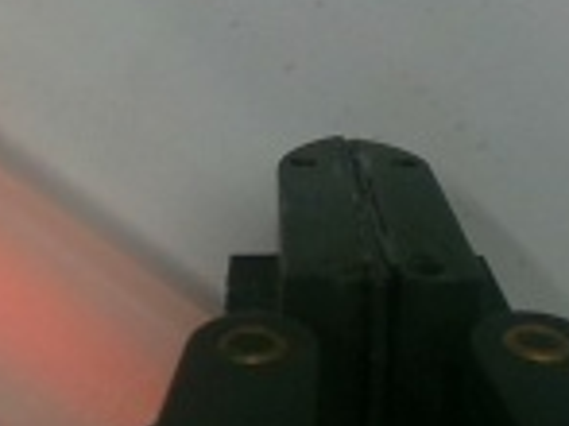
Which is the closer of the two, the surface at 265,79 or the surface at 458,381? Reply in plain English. The surface at 458,381, I think.
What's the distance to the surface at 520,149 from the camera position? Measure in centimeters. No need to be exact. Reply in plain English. I'd estimate 11 cm.
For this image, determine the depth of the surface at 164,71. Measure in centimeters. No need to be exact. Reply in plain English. Somewhere near 12 cm.
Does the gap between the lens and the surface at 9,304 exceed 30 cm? No
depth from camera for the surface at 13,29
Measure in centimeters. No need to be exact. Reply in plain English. Approximately 12 cm.
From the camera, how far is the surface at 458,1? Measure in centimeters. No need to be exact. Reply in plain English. It's about 12 cm away.
